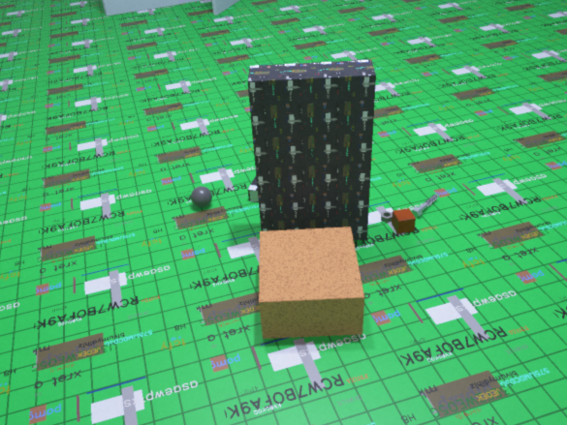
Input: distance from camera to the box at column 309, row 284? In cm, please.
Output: 76.4 cm
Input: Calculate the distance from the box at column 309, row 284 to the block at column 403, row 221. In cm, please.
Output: 25.3 cm
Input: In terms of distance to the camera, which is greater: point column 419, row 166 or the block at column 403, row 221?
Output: point column 419, row 166
